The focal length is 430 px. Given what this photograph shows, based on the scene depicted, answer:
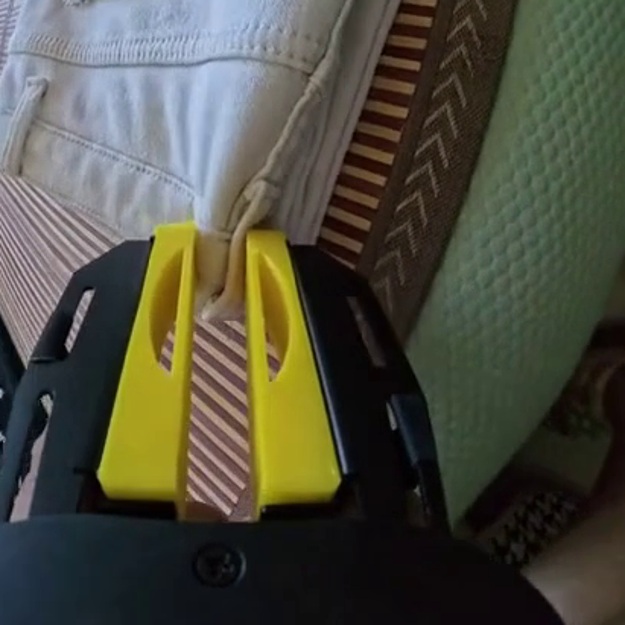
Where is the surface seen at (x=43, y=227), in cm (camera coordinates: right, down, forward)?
(-32.5, -9.6, 44.3)

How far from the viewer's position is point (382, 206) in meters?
0.22

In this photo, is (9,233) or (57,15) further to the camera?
(9,233)

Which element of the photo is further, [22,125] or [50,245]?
[50,245]

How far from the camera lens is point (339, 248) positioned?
0.23 metres

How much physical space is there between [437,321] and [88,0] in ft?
1.12

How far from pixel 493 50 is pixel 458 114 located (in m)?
0.04

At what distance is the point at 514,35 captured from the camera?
178 millimetres

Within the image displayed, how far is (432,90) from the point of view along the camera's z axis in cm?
20.1

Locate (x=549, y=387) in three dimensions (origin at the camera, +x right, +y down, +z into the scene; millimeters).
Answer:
(136, 46, 231)

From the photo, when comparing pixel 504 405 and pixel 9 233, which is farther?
pixel 9 233

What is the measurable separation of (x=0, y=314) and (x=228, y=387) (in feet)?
1.80

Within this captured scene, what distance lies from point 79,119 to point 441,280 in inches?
10.35

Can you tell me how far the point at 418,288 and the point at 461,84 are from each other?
105mm

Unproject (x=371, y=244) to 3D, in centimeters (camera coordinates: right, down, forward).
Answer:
(3.2, -3.5, 22.6)

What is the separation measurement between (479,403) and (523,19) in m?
0.20

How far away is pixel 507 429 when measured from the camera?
0.23m

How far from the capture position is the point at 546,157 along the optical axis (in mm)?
185

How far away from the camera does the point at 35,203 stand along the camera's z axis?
45.7cm

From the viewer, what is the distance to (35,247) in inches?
18.16

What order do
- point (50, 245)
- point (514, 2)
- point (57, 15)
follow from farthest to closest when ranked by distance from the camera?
point (50, 245) → point (57, 15) → point (514, 2)

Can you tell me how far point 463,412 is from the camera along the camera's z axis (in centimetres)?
22.4

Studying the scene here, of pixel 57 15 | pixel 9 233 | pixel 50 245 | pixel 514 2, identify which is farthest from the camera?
pixel 9 233
